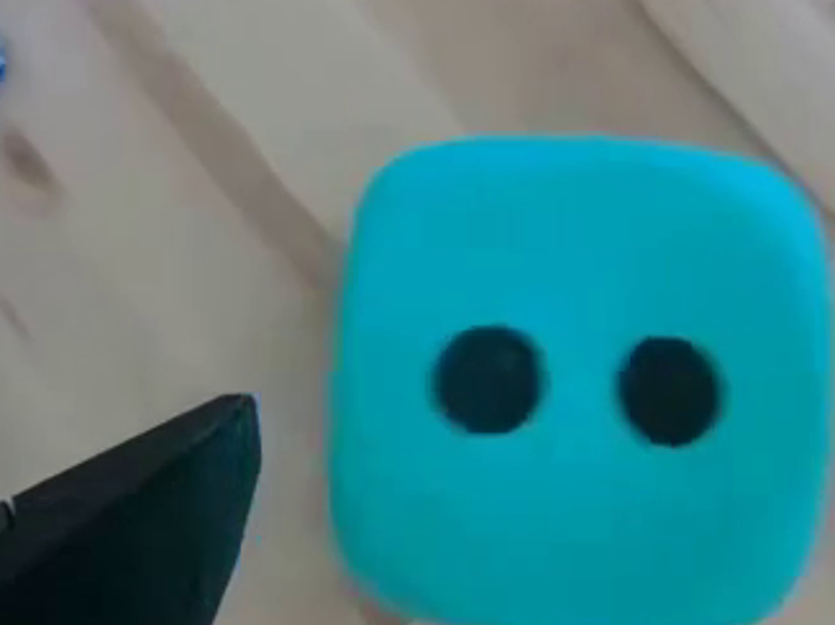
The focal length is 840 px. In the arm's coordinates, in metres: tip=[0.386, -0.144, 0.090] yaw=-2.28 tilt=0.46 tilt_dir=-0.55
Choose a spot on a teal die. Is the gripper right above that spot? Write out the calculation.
Teal die: pixel (585, 377)
Going straight down, the gripper lands at: (580, 426)
Offset right in the picture ≈ 0.000 m
Offset up in the picture ≈ 0.008 m
Picture right, in the arm's axes = (cos(yaw), sin(yaw)) = (cos(-2.28), sin(-2.28)) = (-0.651, -0.759)
Picture up, in the arm's axes = (-sin(yaw), cos(yaw)) = (0.759, -0.651)
Move = offset right × picture right + offset up × picture up = 0.000 × (-0.651, -0.759) + 0.008 × (0.759, -0.651) = (0.006, -0.005) m
New position = tip + move = (0.386, -0.144) + (0.006, -0.005) = (0.392, -0.149) m
Distance to move = √(0.006² + (-0.005)²) = 0.008 m
Lined up (within 0.02 m)? 0.008 < 0.02, so yes
